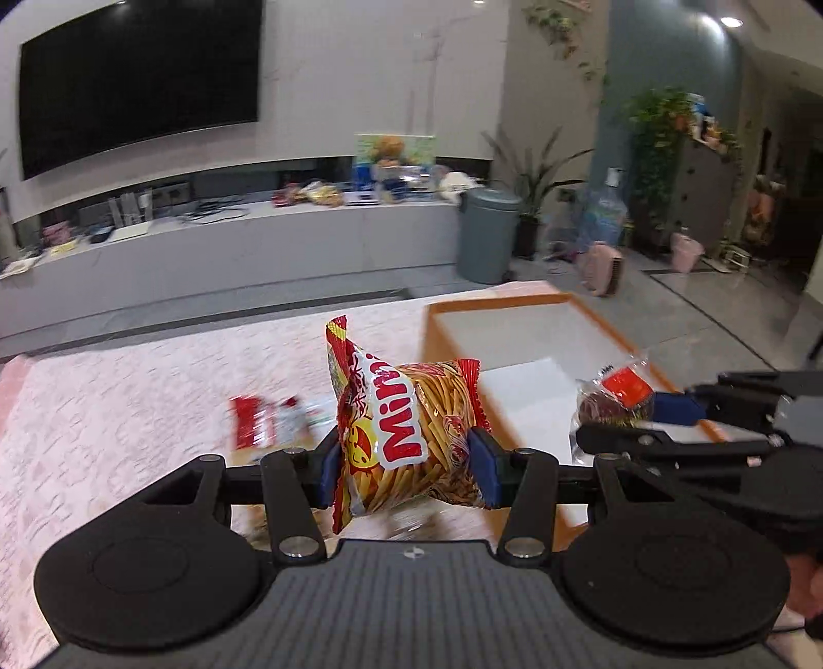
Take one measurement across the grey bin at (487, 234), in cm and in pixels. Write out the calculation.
Actual size: about 25.2 cm
Edges: (457, 233), (514, 239)
Size in pixels = sqrt((514 - 457)^2 + (239 - 233)^2) = 57 px
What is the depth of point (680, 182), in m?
1.986
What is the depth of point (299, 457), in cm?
10.4
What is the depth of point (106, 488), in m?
0.296
